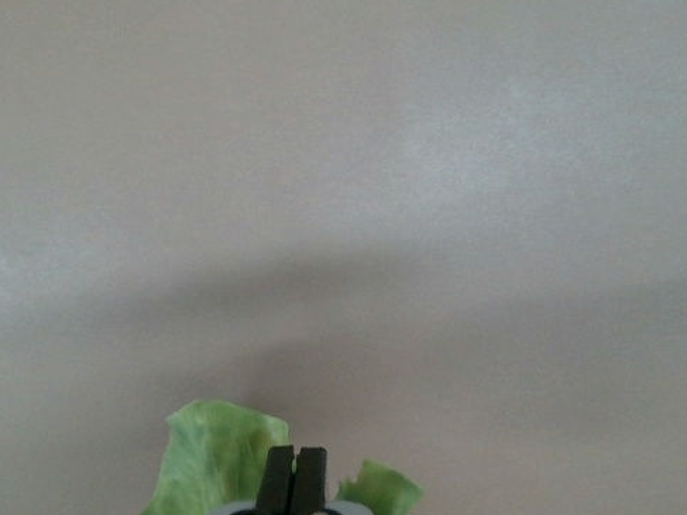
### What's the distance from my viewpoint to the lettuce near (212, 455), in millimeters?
approximately 161 millimeters

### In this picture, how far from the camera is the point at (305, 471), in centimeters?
approximately 14.1 centimeters

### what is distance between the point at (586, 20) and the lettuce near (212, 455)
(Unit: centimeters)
approximately 33.3 centimeters

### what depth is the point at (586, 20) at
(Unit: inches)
approximately 13.5 inches

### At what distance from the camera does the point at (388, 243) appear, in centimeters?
approximately 36.2 centimeters

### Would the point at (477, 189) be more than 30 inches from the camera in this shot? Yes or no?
no

